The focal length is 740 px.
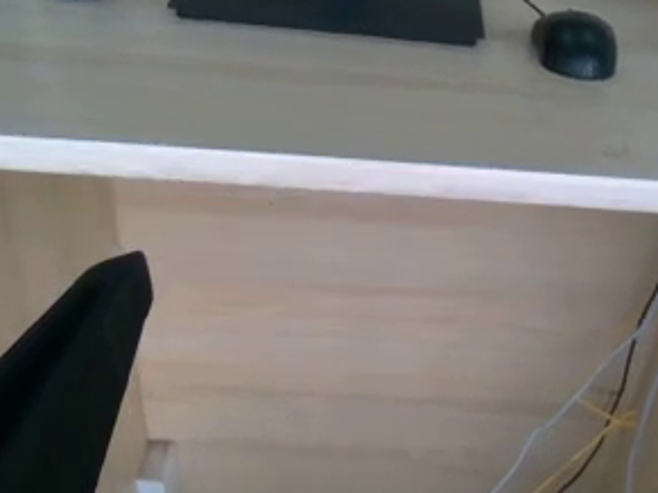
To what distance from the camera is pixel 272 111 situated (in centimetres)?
39.6

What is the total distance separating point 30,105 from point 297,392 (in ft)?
2.34

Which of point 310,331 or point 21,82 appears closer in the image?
point 21,82

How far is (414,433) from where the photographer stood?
107.3 cm

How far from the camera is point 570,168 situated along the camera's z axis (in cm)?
35.6

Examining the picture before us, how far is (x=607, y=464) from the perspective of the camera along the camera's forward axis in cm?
105.2

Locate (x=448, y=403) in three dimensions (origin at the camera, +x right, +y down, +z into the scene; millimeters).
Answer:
(174, 228, 1036)

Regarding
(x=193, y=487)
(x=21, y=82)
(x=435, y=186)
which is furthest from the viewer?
(x=193, y=487)

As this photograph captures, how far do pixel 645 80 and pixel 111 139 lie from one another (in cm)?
33.3

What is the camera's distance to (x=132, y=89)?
0.42m

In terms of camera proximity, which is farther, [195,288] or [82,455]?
[195,288]

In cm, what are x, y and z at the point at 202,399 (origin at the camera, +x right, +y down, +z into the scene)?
(-17.8, 22.1, 105.4)

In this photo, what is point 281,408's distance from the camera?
1.06 m

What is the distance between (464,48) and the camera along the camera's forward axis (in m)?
0.50

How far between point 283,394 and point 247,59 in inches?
26.25

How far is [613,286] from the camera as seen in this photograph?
2.969 ft

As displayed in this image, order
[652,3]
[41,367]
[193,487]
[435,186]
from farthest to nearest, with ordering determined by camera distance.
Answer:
[193,487], [652,3], [435,186], [41,367]

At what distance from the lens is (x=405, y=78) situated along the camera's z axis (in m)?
0.45

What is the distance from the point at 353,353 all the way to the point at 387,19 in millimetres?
562

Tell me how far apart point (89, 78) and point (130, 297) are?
33.4cm

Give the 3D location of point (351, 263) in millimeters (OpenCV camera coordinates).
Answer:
(30, 23, 908)

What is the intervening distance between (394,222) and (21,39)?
1.598 feet

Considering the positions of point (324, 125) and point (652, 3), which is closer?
point (324, 125)
